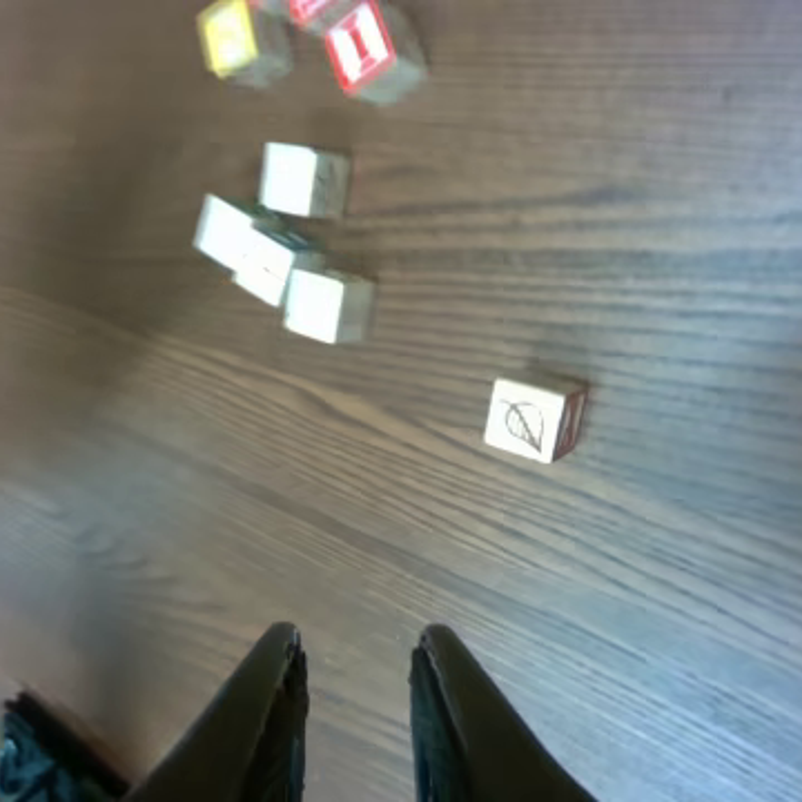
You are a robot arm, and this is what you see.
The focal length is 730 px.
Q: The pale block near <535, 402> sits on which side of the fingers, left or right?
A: Right.
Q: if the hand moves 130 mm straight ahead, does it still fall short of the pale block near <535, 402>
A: yes
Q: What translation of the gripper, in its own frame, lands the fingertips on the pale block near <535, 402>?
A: Right 71 mm, down 51 mm, forward 193 mm.
